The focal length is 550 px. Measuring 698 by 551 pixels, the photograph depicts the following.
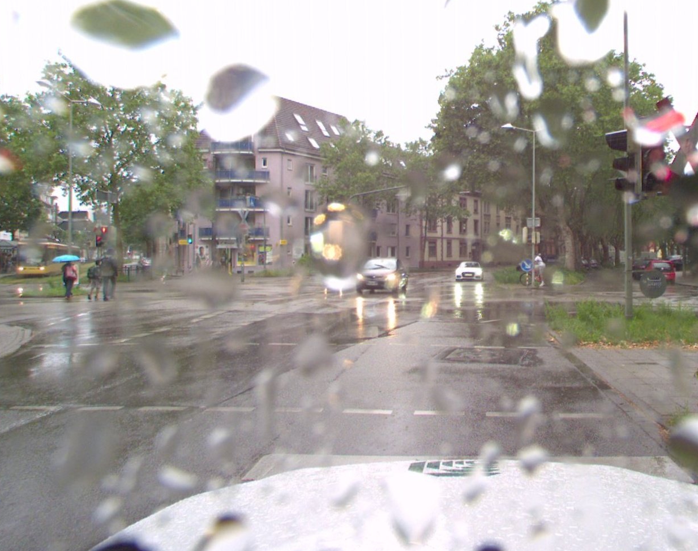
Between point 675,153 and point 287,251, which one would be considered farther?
point 287,251

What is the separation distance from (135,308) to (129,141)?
1095 inches

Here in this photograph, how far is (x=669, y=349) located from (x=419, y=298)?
1120cm

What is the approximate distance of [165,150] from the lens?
39.1 meters

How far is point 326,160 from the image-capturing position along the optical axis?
5535 cm

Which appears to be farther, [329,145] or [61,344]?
[329,145]

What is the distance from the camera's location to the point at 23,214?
65064 mm

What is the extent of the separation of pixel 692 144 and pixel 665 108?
57 cm

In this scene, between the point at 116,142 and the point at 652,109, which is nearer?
the point at 652,109

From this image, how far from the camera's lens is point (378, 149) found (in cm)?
5712

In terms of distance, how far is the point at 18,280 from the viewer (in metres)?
47.1

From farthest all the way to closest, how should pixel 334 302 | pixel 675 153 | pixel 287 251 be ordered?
pixel 287 251 → pixel 334 302 → pixel 675 153

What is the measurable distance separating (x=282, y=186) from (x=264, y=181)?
1700 mm

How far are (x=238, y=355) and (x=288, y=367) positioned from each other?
2969cm

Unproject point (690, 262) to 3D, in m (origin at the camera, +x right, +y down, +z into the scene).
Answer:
(28.26, -0.96, 41.05)

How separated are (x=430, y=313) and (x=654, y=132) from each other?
8148mm

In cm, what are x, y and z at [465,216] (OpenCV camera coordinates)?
(1491, -724, 6682)

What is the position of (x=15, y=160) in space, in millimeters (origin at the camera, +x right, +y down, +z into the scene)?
(-18523, -6571, 35060)

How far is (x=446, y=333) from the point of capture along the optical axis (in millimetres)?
10317

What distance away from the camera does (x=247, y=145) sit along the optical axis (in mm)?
54896

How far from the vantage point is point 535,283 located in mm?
25783

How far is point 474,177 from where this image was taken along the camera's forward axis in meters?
41.4

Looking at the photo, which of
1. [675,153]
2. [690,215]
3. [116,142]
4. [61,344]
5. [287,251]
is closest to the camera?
[675,153]
